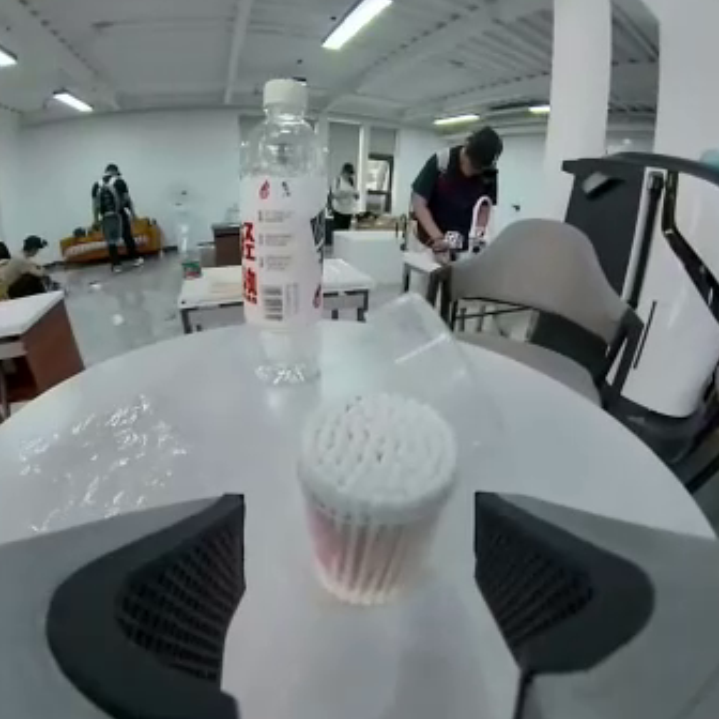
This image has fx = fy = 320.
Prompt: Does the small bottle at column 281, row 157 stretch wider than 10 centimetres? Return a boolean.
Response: false

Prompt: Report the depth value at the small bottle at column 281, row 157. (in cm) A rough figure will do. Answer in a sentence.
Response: Along the camera's viewing axis, the small bottle at column 281, row 157 is 19 centimetres out.

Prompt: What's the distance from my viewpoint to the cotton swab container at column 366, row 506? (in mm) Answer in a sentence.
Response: The cotton swab container at column 366, row 506 sits 80 millimetres from the camera.

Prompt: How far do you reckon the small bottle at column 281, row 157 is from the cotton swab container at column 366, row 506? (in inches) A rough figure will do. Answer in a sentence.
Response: The estimated distance from the cotton swab container at column 366, row 506 to the small bottle at column 281, row 157 is 8 inches.

